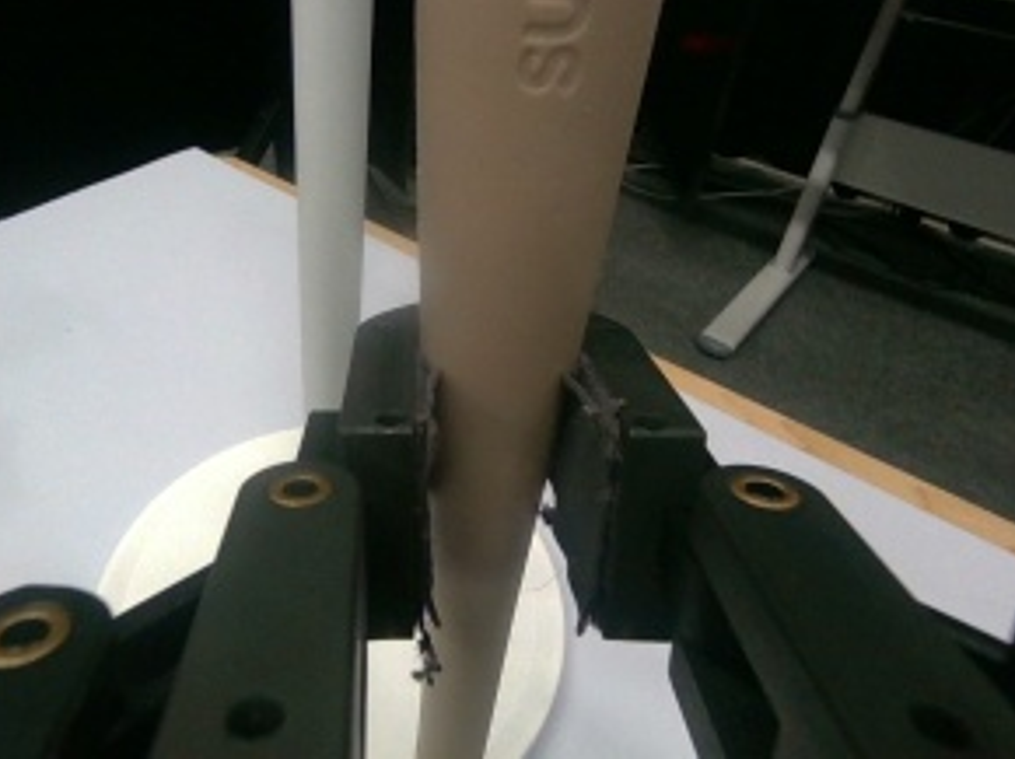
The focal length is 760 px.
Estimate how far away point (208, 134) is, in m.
1.971
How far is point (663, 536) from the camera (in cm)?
7.8
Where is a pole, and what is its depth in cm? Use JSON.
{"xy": [330, 145], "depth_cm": 21.0}
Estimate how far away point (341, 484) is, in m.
0.073
